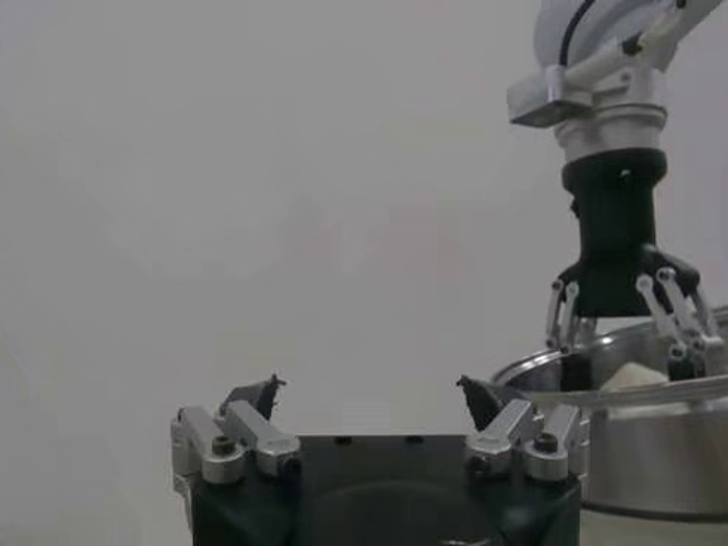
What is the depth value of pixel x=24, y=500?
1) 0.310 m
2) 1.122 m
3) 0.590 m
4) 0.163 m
3
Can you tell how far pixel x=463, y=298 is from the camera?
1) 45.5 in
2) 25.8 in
2
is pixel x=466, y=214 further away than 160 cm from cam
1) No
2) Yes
1
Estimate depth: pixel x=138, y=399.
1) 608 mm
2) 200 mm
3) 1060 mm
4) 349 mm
1
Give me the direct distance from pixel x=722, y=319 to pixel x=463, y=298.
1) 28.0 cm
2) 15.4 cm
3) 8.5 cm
1
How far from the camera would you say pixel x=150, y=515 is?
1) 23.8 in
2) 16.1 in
1
